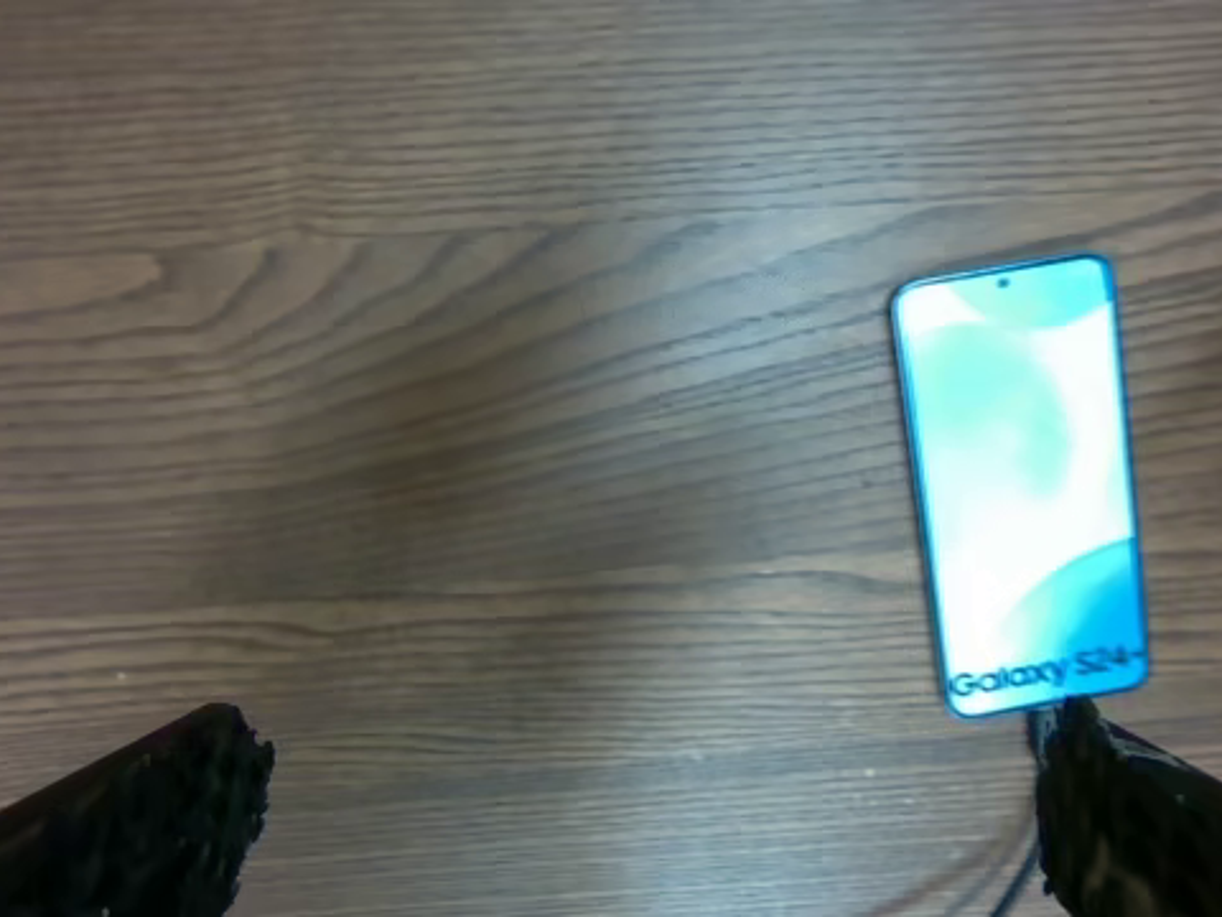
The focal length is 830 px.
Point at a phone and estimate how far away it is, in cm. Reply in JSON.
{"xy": [1006, 329], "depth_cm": 28.1}
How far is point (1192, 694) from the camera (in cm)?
31.1
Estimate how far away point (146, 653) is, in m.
0.292
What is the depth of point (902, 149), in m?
0.280
